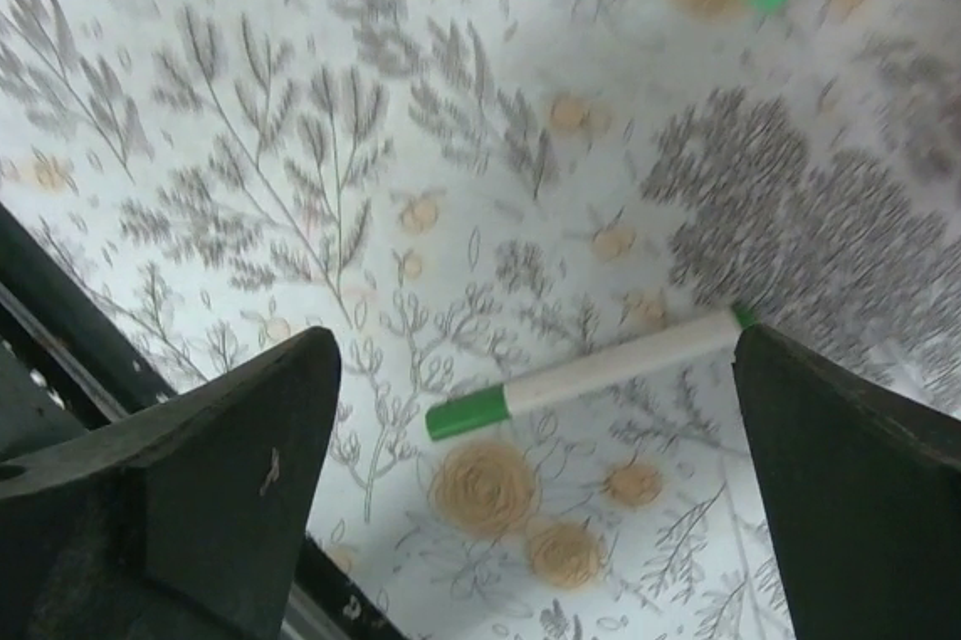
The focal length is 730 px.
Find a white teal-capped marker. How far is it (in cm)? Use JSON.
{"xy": [708, 335], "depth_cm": 26.6}
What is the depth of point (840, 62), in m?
0.25
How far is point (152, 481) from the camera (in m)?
0.08
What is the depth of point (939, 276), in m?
0.27
